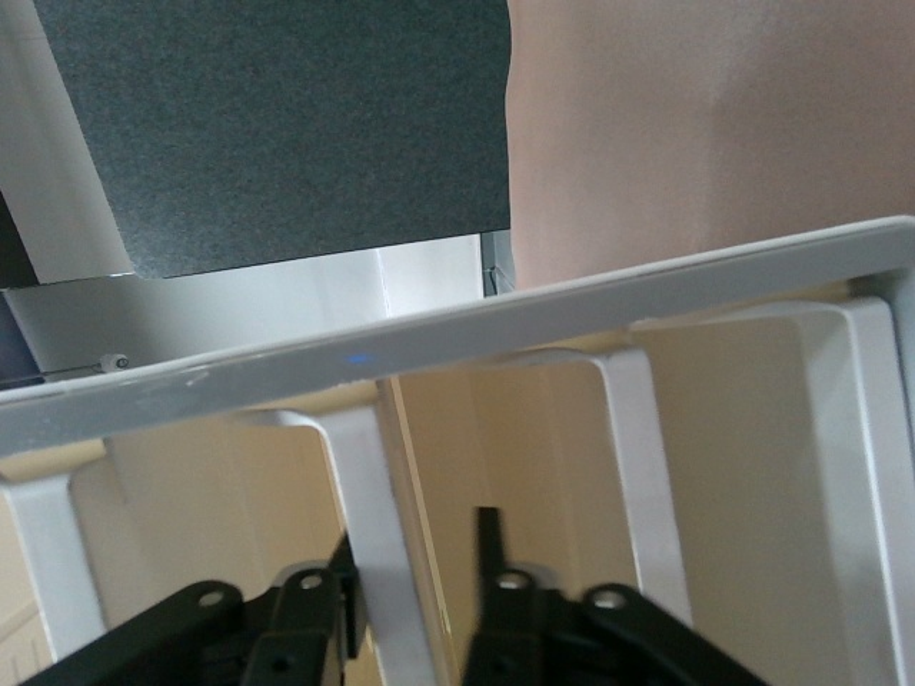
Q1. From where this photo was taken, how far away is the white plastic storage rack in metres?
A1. 0.185m, roughly.

